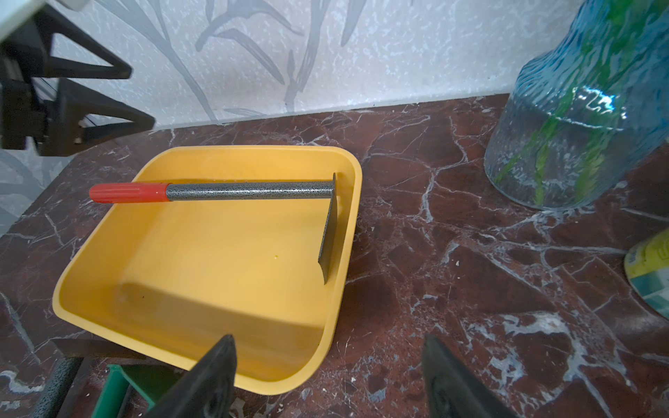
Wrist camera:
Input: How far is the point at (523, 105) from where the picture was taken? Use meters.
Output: 0.227 m
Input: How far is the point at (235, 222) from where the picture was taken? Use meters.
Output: 0.361 m
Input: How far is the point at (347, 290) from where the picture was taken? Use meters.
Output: 0.278 m
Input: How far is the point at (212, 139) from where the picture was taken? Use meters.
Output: 0.502 m
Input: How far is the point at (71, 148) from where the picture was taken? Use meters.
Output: 0.209 m
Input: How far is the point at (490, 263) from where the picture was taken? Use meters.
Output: 0.258 m
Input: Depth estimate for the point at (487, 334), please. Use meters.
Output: 0.227 m
